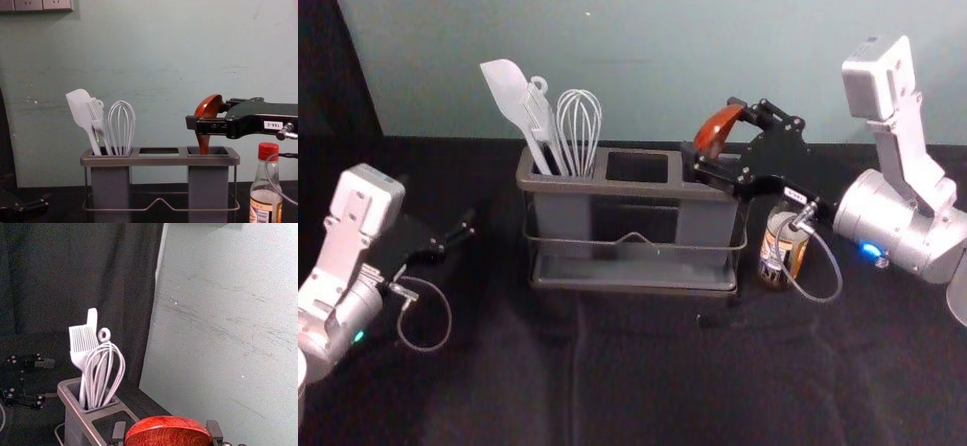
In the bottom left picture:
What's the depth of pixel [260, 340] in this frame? Estimated at 26.2 inches.
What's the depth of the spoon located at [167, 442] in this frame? Estimated at 5.4 inches.
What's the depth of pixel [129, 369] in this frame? Estimated at 39.9 inches.
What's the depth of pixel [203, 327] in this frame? Estimated at 31.3 inches.
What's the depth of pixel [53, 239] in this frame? Estimated at 28.3 inches.
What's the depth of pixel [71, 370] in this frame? Estimated at 25.4 inches.
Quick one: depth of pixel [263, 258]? About 24.9 inches.
